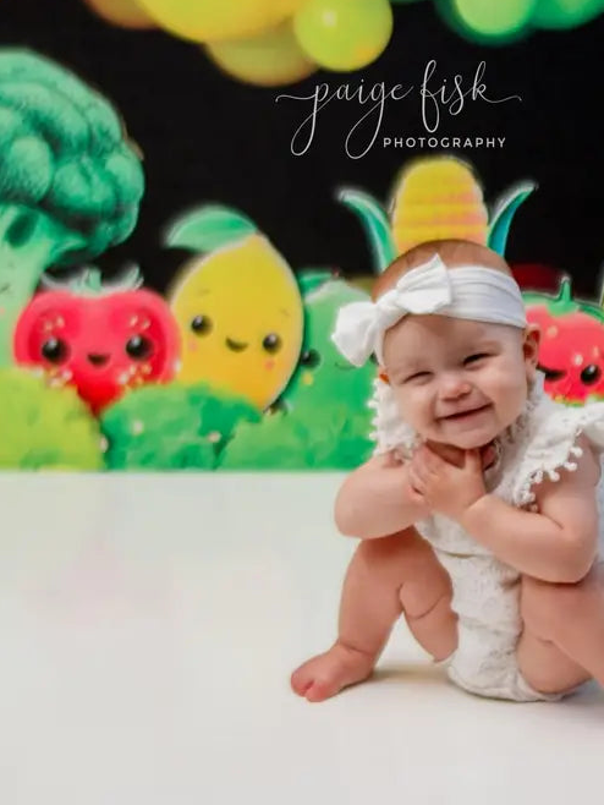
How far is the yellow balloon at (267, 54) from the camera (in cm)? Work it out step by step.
Endpoints: (205, 45), (316, 69)
Physical size ≈ 24.6 cm
Apparent size = √((316 − 205)² + (69 − 45)²) = 114 px
Focal length ≈ 1440 px
Depth = focal length × physical size / apparent size = 1440 × 24.6 / 114 = 310.7 cm
